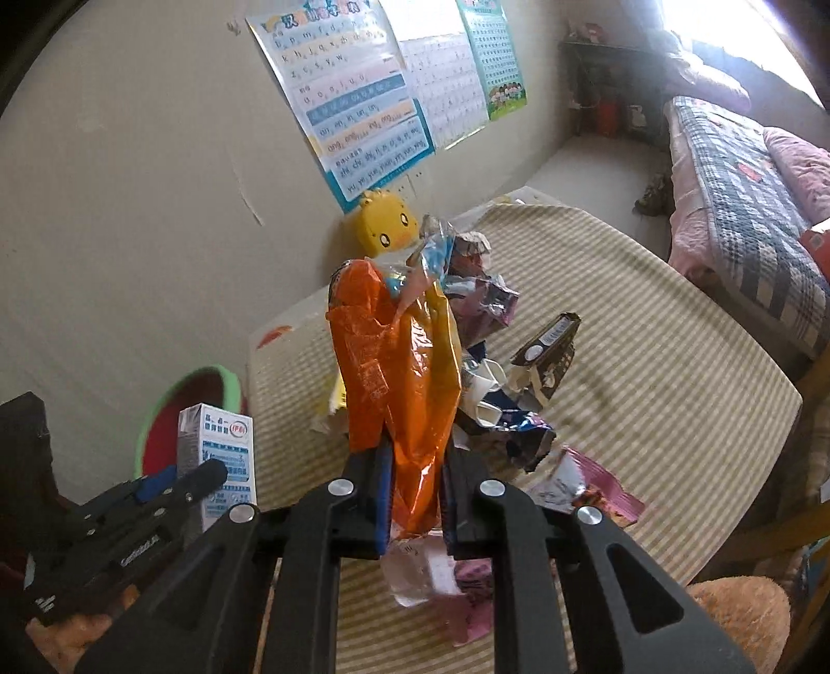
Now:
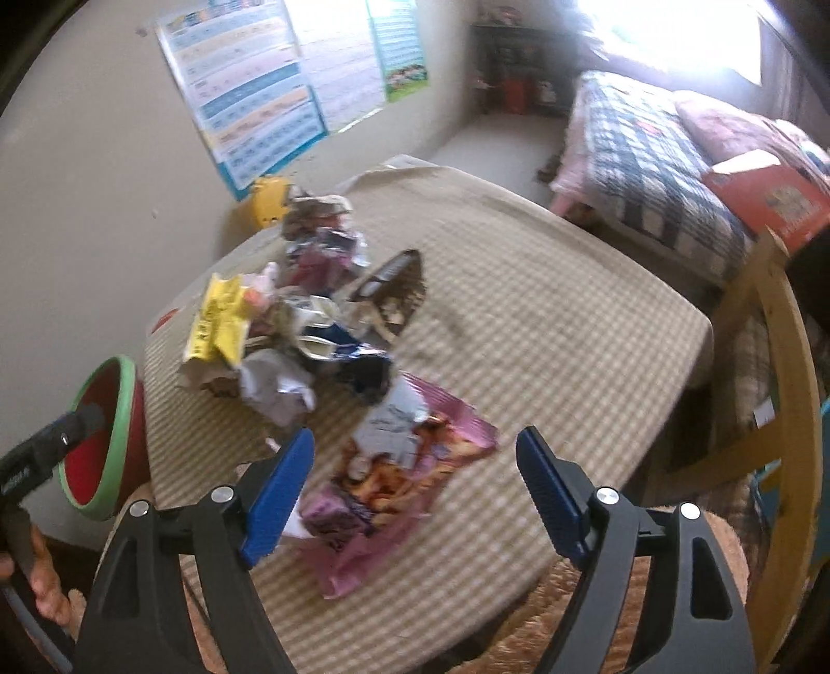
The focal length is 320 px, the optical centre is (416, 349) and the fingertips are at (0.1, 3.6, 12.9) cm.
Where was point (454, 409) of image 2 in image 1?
[607, 483]
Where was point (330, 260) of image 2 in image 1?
[487, 313]
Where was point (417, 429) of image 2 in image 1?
[575, 501]
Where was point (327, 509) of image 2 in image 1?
[482, 571]
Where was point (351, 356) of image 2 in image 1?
[525, 428]
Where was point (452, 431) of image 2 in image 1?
[605, 504]
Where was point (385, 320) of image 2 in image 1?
[542, 384]
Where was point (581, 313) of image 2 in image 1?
[706, 390]
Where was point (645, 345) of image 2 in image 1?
[751, 424]
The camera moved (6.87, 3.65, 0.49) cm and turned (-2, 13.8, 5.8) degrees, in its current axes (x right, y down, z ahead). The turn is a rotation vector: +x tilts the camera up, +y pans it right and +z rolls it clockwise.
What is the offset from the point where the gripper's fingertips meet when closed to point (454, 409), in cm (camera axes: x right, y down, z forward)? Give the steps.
Match in image 1: (607, 483)
Lens distortion: too large to triangulate
Depth ≈ 18.8 cm
Right of the camera = (x − centre x) × depth / focal length = (454 − 416) × 18.8 / 320 = 2.2 cm
Down from the camera = (y − centre y) × depth / focal length = (409 − 349) × 18.8 / 320 = 3.5 cm
From the fingertips = (right, down, depth) − fingertips = (2.2, 3.5, 18.8) − (0.1, 3.6, 12.9) = (2.1, -0.1, 5.9) cm
Between the fingers? no
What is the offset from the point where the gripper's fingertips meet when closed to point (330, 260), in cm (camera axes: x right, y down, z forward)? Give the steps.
Match in image 1: (487, 313)
Lens distortion: too large to triangulate
Depth ≈ 25.4 cm
Right of the camera ≈ -7.2 cm
Down from the camera ≈ -7.5 cm
From the fingertips = (right, down, depth) − fingertips = (-7.2, -7.5, 25.4) − (0.1, 3.6, 12.9) = (-7.3, -11.1, 12.5) cm
Between the fingers? no
